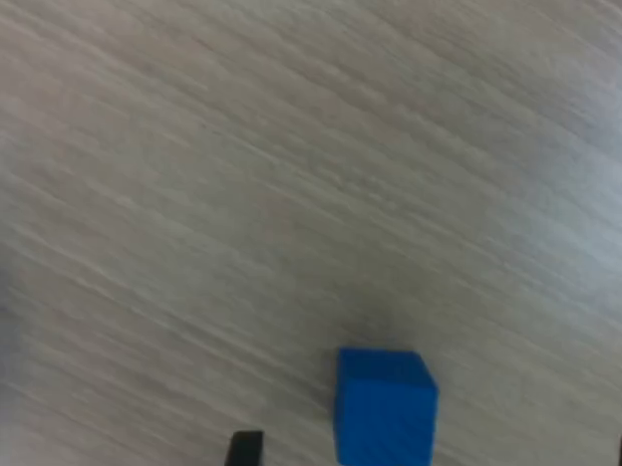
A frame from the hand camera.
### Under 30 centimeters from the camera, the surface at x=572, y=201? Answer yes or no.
yes

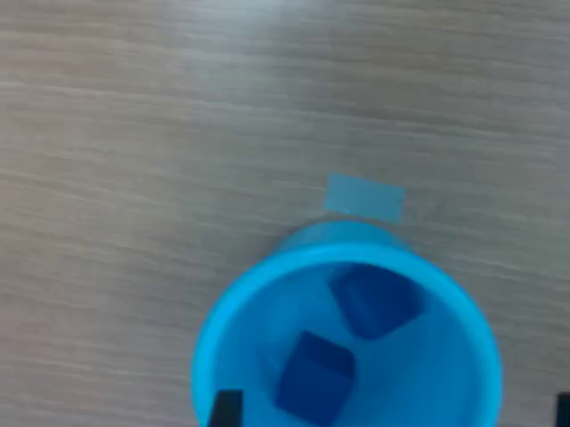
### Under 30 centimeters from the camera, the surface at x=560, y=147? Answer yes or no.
yes

